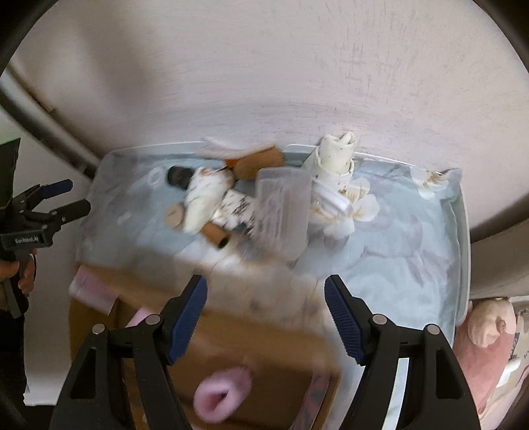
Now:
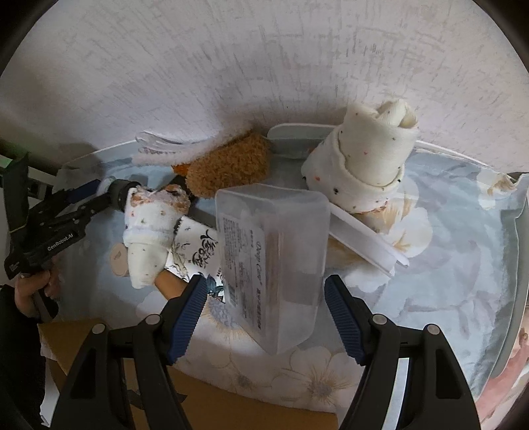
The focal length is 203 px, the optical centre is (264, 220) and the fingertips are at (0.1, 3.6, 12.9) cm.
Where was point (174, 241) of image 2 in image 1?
[221, 203]
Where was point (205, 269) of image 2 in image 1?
[240, 218]
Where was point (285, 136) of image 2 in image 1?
[291, 151]
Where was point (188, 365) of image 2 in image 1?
[210, 300]
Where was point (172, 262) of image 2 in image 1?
[217, 215]
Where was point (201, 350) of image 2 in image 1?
[223, 284]
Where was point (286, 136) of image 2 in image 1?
[292, 151]
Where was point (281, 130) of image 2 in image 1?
[291, 147]
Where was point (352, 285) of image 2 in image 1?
[328, 233]
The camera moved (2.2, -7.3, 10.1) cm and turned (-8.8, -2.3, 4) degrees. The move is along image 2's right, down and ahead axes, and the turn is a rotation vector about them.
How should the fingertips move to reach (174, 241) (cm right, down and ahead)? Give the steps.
In image 1: (221, 203)
Lens distortion: small
Without the rotation = (221, 203) rotated by (8.8, 2.3, -4) degrees = (226, 174)
Shift in y = 174 - 241 = -67 px
Pixels from centre = 174 - 220 = -46 px
Depth = (focal length * move down - pixels from centre * move ahead) / shift = (203 * (-7.3) - (-46) * 10.1) / (-67) = (-1481.9 - (-464.6)) / (-67) = -1017.3 / (-67) = 15.2 cm
Right of the camera: about -7.3 cm
Down from the camera: about 1.7 cm
Offset = (right, down, depth) - fingertips = (-7.3, 1.7, 15.2) - (0.1, 3.6, 12.9) = (-7.4, -1.9, 2.3) cm
Between the fingers? no
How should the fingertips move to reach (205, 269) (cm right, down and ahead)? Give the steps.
In image 1: (240, 218)
Lens distortion: small
Without the rotation = (240, 218) rotated by (8.8, 2.3, -4) degrees = (247, 188)
Shift in y = 188 - 269 = -81 px
Pixels from centre = 188 - 220 = -32 px
Depth = (focal length * move down - pixels from centre * move ahead) / shift = (203 * (-7.3) - (-32) * 10.1) / (-81) = (-1481.9 - (-323.2)) / (-81) = -1158.7 / (-81) = 14.3 cm
Right of the camera: about -4.4 cm
Down from the camera: about 3.6 cm
Offset = (right, down, depth) - fingertips = (-4.4, 3.6, 14.3) - (0.1, 3.6, 12.9) = (-4.5, 0.0, 1.4) cm
Between the fingers? maybe
